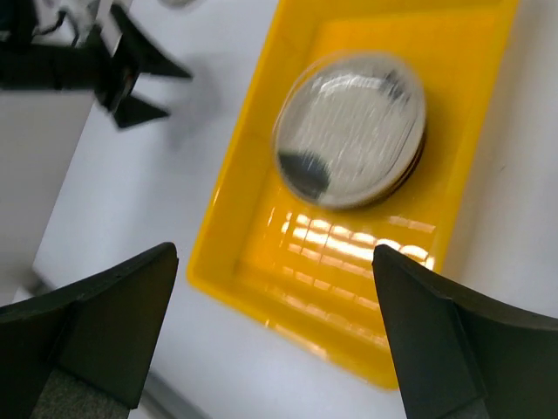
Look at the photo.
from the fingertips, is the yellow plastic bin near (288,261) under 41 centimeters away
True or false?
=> true
